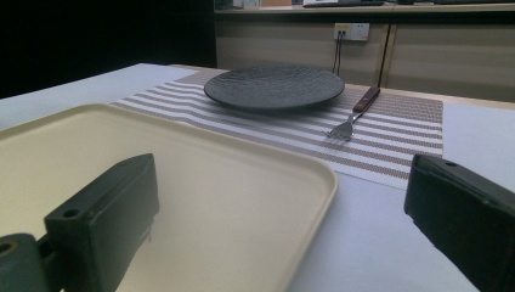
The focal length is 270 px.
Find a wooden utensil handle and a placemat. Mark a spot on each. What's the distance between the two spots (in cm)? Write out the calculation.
Wooden utensil handle: pixel (369, 97), depth ≈ 36.3 cm
Placemat: pixel (397, 129), depth ≈ 29.8 cm
Difference across the image ≈ 4.8 cm
Depth difference = 36.3 - 29.8 = 6.5 cm
Straight-line distance = sqrt(difference across the image^2 + depth difference^2) = sqrt(4.8^2 + 6.5^2) = 8.1 cm
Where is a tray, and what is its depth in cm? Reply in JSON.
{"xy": [247, 192], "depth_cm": 21.0}
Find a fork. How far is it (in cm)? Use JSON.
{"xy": [341, 132], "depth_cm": 29.2}
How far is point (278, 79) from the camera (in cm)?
45.2
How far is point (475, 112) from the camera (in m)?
0.33
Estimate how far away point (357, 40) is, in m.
1.37
